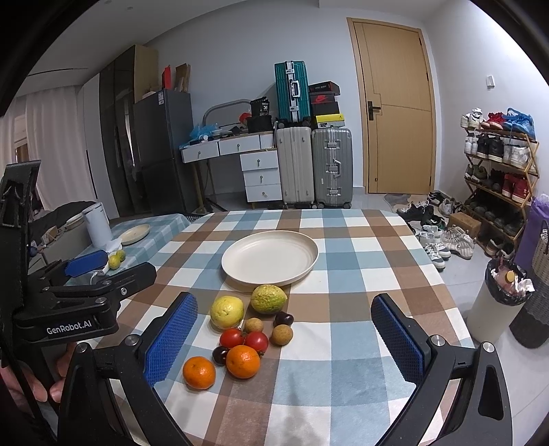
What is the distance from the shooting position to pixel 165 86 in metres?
1.68

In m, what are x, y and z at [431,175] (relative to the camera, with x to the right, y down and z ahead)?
(1.820, -0.766, 2.058)

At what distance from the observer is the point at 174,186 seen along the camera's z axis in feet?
6.47

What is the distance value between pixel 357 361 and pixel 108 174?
10.932 feet

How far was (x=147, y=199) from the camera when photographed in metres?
2.19

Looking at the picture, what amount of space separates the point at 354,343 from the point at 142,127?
2.57m

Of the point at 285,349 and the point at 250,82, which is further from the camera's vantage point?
the point at 250,82

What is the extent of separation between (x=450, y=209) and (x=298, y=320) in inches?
78.43

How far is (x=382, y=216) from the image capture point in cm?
59.8

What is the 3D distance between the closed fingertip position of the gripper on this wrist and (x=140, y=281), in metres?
0.11

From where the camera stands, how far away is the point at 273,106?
177.2 cm

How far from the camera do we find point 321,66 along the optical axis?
167.2 cm

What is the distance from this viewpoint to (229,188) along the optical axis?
242.7 centimetres

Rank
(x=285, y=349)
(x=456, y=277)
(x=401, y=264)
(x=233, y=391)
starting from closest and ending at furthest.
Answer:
(x=233, y=391) < (x=285, y=349) < (x=401, y=264) < (x=456, y=277)

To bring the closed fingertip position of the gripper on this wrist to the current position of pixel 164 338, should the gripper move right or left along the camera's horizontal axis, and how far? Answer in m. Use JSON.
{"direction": "left", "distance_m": 0.054}

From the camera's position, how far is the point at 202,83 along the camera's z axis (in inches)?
73.15

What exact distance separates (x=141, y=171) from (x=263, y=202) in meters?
1.52

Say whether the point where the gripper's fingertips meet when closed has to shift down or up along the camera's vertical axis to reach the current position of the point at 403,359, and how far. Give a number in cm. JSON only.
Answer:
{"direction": "down", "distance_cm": 1.7}

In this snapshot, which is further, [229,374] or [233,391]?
[229,374]

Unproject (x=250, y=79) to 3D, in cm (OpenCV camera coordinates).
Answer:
(-37.0, -174.0, 181.8)

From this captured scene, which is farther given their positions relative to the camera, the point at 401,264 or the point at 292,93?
the point at 292,93

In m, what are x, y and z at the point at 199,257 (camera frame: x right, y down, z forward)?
(-0.205, 0.049, 0.481)

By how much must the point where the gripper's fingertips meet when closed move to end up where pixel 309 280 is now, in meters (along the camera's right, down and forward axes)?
(0.045, 0.042, 0.246)

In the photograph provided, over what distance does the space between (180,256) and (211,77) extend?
2.40 metres

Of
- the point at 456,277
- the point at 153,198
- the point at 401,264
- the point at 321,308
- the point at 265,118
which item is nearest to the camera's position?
the point at 321,308

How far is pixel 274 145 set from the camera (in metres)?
1.77

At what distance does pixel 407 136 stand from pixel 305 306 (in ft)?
8.01
